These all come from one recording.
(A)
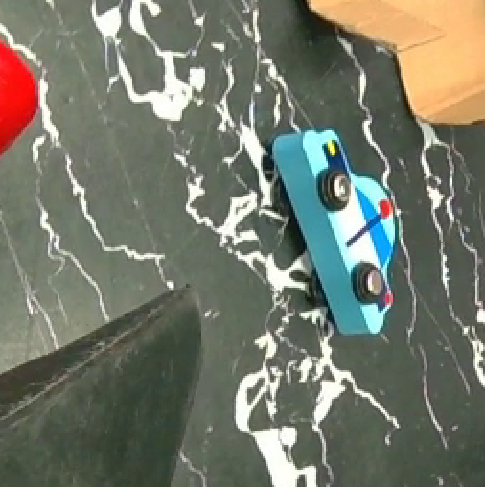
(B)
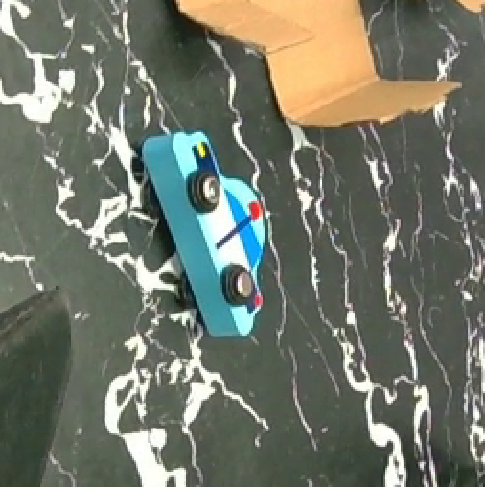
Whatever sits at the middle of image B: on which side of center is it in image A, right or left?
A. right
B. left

A

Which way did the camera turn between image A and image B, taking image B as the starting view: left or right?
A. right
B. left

B

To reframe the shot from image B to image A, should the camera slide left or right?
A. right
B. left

B

